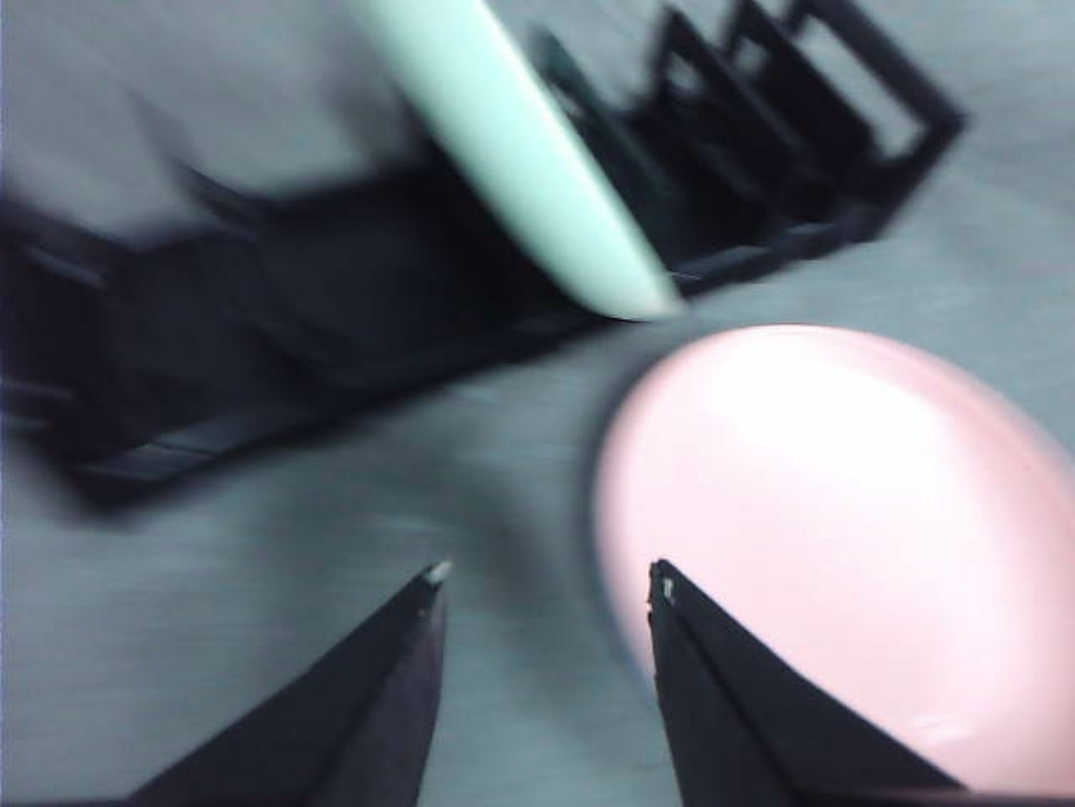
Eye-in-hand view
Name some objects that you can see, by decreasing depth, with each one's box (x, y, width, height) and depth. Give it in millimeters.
- pink plate: [595, 326, 480, 469]; 317 mm
- black dish rack: [0, 0, 962, 501]; 288 mm

